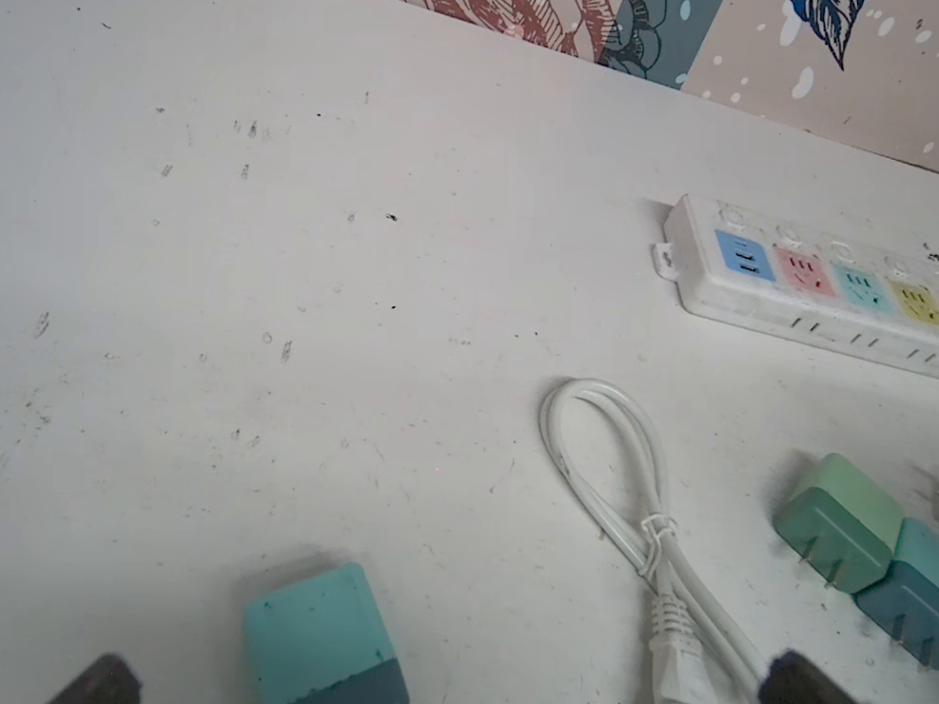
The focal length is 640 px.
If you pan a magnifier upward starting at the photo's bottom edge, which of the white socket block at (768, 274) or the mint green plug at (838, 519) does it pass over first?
the mint green plug
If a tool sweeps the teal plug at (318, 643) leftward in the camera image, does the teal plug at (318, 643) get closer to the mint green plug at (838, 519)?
no
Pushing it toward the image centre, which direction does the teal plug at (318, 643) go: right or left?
right
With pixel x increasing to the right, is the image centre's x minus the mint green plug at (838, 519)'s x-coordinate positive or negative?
negative
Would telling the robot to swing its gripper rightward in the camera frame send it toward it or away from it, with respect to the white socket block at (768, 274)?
toward it
